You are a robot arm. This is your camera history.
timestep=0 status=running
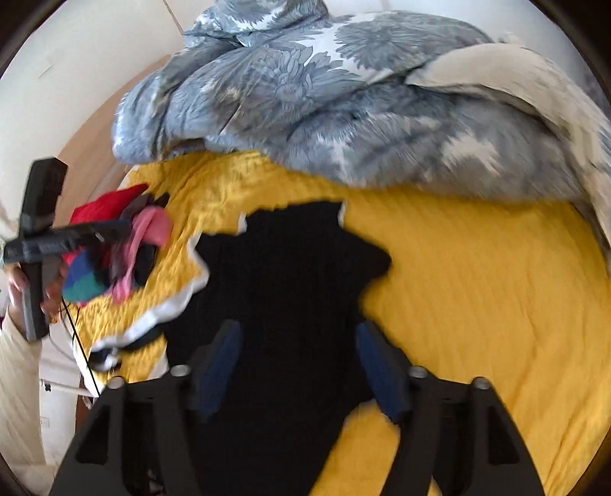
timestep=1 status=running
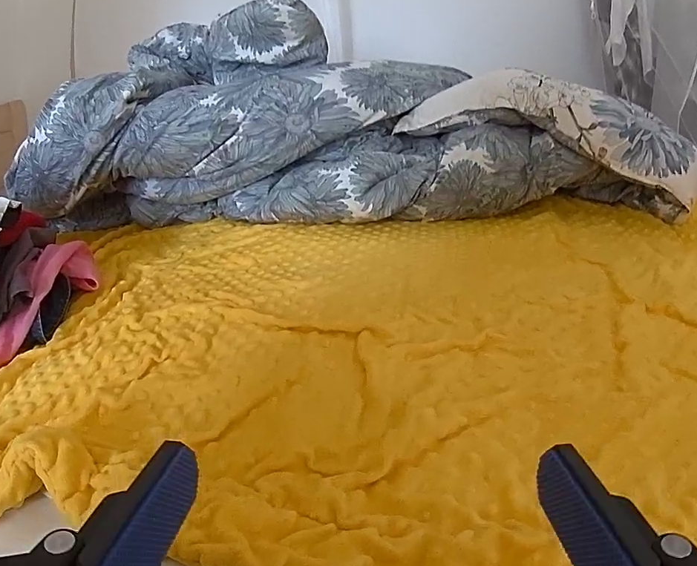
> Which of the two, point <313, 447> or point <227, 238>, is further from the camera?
That's point <227, 238>.
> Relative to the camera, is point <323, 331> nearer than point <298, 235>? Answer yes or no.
Yes.
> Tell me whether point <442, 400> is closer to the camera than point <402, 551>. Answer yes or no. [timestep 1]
No.
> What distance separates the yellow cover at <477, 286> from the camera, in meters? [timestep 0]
About 0.226 meters.
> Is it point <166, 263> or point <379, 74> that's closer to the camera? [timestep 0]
Point <379, 74> sits closer.
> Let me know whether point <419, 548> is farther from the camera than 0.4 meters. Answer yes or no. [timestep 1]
No.
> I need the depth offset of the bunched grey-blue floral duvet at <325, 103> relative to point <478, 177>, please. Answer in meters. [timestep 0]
Around 0.077 meters, I think.
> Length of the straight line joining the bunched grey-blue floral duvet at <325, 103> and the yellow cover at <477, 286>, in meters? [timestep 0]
0.324 meters or so.
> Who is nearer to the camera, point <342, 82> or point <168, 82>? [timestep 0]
The closer one is point <342, 82>.
